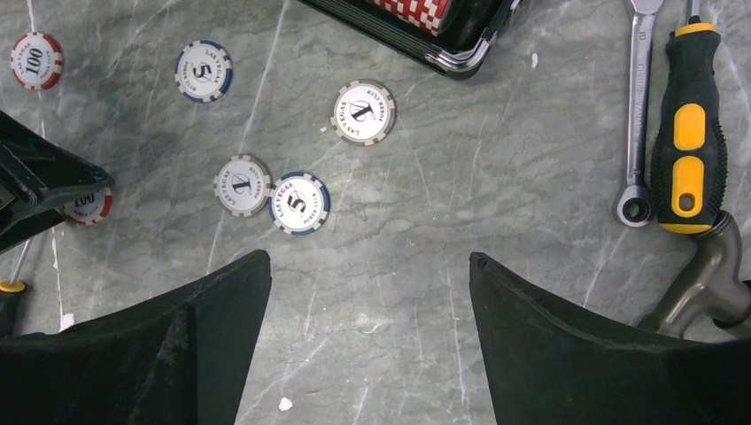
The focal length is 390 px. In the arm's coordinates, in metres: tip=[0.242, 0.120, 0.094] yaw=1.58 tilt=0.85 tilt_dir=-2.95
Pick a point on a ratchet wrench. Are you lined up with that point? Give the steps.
Ratchet wrench: pixel (632, 207)
Where the gripper would land if lowered vertically: (402, 236)
Offset right in the picture ≈ 0.128 m
Offset up in the picture ≈ 0.019 m
Picture right, in the arm's axes = (cos(yaw), sin(yaw)) = (cos(1.58), sin(1.58)) = (-0.009, 1.000)
Picture up, in the arm's axes = (-sin(yaw), cos(yaw)) = (-1.000, -0.009)
Move = offset right × picture right + offset up × picture up = 0.128 × (-0.009, 1.000) + 0.019 × (-1.000, -0.009) = (-0.020, 0.128) m
Goal = tip + move = (0.242, 0.120) + (-0.020, 0.128) = (0.222, 0.248) m
Distance to move = √((-0.020)² + 0.128²) = 0.130 m
Lined up (within 0.02 m)? 0.130 ≥ 0.02, so no
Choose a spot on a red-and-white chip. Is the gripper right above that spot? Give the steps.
Red-and-white chip: pixel (37, 52)
Where the gripper would land if lowered vertically: (402, 236)
Offset right in the picture ≈ -0.260 m
Offset up in the picture ≈ 0.126 m
Picture right, in the arm's axes = (cos(yaw), sin(yaw)) = (cos(1.58), sin(1.58)) = (-0.009, 1.000)
Picture up, in the arm's axes = (-sin(yaw), cos(yaw)) = (-1.000, -0.009)
Move = offset right × picture right + offset up × picture up = -0.260 × (-0.009, 1.000) + 0.126 × (-1.000, -0.009) = (-0.124, -0.261) m
Goal = tip + move = (0.242, 0.120) + (-0.124, -0.261) = (0.118, -0.141) m
Distance to move = √((-0.124)² + (-0.261)²) = 0.289 m
Lined up (within 0.02 m)? 0.289 ≥ 0.02, so no
